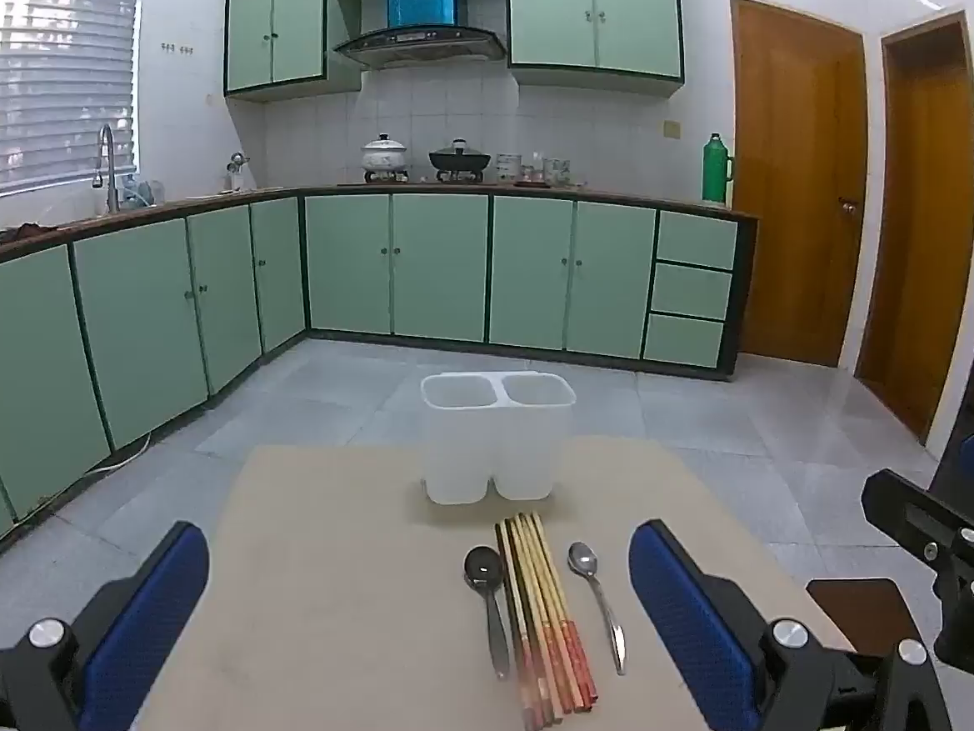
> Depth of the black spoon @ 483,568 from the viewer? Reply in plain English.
The depth is 42.3 cm.
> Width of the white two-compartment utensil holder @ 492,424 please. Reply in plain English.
14.7 cm wide.
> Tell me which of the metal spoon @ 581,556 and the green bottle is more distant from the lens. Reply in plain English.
I think the green bottle.
